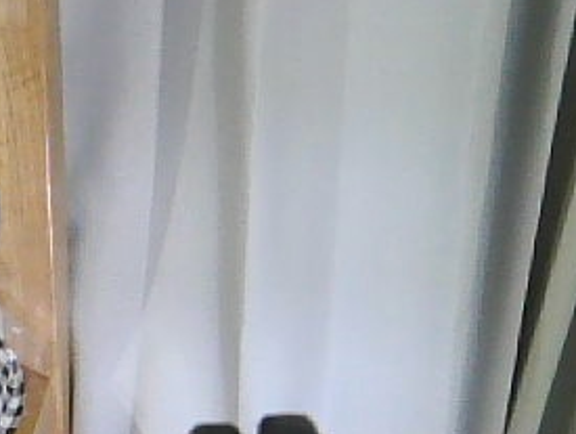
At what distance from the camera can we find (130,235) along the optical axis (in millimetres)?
1020

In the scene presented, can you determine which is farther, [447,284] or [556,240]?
[556,240]

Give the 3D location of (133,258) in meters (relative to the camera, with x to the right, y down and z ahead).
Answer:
(-0.154, 0.042, 1.026)

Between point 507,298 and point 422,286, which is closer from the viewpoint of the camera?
point 422,286

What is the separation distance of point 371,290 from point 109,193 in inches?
10.83

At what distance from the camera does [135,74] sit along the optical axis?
975 millimetres

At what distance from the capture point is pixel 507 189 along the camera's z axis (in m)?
1.111

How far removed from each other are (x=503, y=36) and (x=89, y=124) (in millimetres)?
389

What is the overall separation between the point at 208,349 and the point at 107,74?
11.34 inches

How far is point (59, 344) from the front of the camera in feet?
3.238

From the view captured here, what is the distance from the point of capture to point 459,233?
1012mm

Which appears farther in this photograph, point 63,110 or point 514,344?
point 514,344

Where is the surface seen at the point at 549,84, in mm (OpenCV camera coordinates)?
(259, -130, 1046)

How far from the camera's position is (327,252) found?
101.7 cm

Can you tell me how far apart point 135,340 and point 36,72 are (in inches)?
12.74

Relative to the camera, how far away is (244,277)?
38.38 inches

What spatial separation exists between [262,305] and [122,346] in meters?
0.160

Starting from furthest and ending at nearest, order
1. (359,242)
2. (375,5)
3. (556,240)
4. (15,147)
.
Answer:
(556,240) > (359,242) > (375,5) > (15,147)

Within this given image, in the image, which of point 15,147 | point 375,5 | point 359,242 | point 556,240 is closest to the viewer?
point 15,147

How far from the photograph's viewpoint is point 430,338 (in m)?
1.052

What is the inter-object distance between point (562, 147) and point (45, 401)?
59.2 centimetres

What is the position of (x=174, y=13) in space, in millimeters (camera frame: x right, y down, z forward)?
(-104, -187, 960)

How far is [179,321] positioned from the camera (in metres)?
1.034
